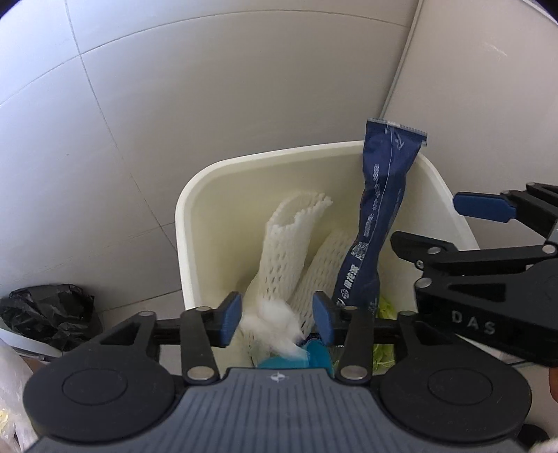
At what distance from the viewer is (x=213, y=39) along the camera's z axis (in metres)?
0.192

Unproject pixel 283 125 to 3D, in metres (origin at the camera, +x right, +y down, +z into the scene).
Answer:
(0.009, -0.148, 0.321)

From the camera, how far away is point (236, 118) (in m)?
0.288

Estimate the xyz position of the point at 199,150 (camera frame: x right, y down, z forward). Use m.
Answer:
(-0.098, -0.110, 0.307)

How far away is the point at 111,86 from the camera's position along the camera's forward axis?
0.187 m

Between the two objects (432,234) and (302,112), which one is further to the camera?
(302,112)

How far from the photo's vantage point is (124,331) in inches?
3.04

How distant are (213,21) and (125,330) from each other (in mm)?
259

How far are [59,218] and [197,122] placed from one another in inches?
9.99

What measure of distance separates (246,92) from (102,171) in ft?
0.670

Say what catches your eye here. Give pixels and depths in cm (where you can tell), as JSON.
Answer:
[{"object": "crumpled white tissue", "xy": [276, 322]}, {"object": "pale wall panel", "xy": [488, 104]}, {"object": "tiled floor", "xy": [104, 139], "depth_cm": 23.2}]

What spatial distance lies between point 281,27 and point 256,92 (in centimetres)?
8.6

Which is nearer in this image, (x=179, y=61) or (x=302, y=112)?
(x=179, y=61)

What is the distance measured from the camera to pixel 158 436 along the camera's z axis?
1.39 inches

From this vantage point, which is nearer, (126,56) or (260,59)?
(126,56)

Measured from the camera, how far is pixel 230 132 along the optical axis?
302mm

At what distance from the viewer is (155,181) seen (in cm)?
31.7

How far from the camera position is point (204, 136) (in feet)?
0.957
